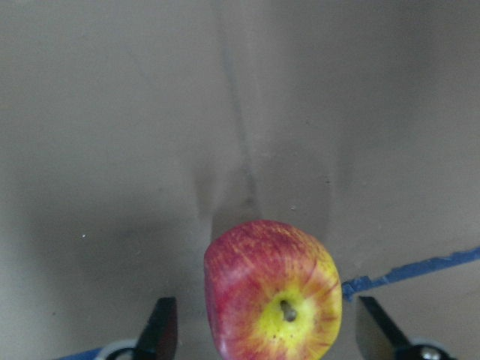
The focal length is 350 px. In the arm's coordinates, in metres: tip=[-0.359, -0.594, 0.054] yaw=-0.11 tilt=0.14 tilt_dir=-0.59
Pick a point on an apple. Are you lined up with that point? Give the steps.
Apple: at (274, 289)
Spot straight below the gripper: (268, 305)
Gap right in the picture ≈ 0.000 m
Gap up in the picture ≈ 0.014 m
Picture right, in the arm's axes = (cos(yaw), sin(yaw)) = (cos(-0.11), sin(-0.11)) = (0.994, -0.110)
Picture up, in the arm's axes = (-sin(yaw), cos(yaw)) = (0.110, 0.994)
Move = gap right × picture right + gap up × picture up = 0.000 × (0.994, -0.110) + 0.014 × (0.110, 0.994) = (0.002, 0.014) m
Target = tip + move = (-0.359, -0.594) + (0.002, 0.014) = (-0.357, -0.580) m
Distance to move = √(0.002² + 0.014²) = 0.014 m
Lined up (within 0.02 m)? 0.014 < 0.02, so yes
